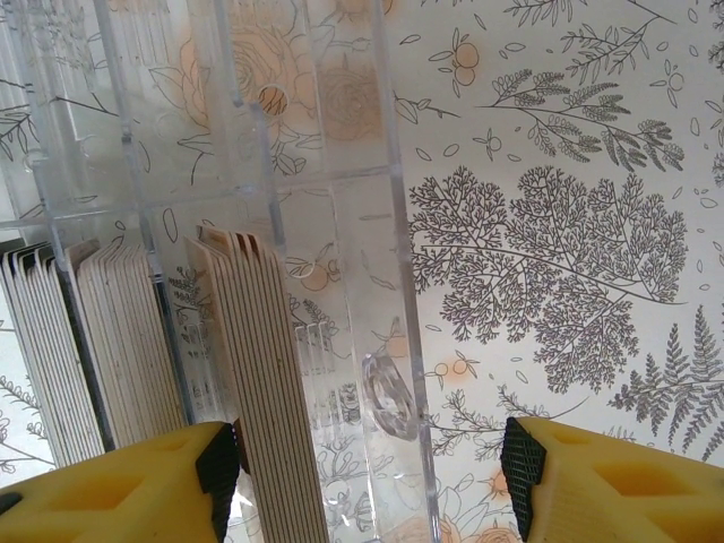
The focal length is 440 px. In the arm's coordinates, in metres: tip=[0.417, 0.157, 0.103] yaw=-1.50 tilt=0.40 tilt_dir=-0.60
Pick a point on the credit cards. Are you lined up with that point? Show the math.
Credit cards: pixel (266, 384)
Going straight down, the gripper lands at: (311, 334)
Error right in the picture: about -0.021 m
Error up in the picture: about 0.019 m, after correcting for the viewing angle (in raw pixels, the point is below the landing spot)
Picture right, in the arm's axes = (cos(yaw), sin(yaw)) = (cos(-1.50), sin(-1.50)) = (0.071, -0.997)
Picture up, in the arm's axes = (-sin(yaw), cos(yaw)) = (0.997, 0.071)
Move = error right * picture right + error up * picture up = -0.021 * (0.071, -0.997) + 0.019 * (0.997, 0.071) = (0.017, 0.022) m
Goal = tip + move = (0.417, 0.157) + (0.017, 0.022) = (0.434, 0.179) m
Length of the move = sqrt(0.017^2 + 0.022^2) = 0.028 m
Lined up (within 0.02 m)? 0.028 >= 0.02, so no
